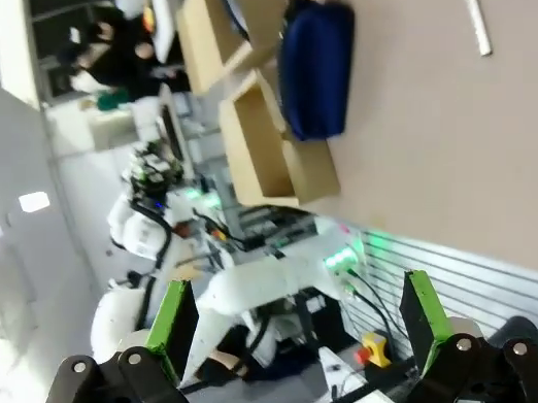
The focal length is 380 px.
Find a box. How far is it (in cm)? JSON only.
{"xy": [276, 169], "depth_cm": 81.0}
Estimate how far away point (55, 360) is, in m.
2.721
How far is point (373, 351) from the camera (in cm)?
91.2
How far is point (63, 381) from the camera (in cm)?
8.6
